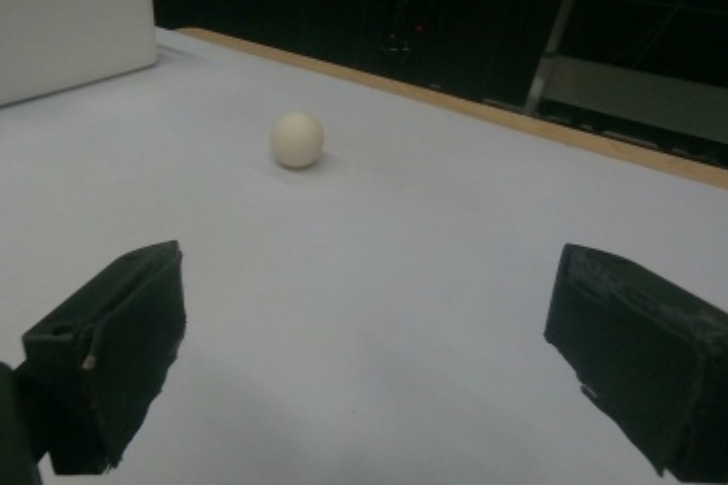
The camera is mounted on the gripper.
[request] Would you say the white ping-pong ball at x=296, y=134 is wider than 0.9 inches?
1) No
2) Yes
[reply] 2)
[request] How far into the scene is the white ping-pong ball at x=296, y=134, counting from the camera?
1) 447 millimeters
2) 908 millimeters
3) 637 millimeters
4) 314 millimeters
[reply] 4)
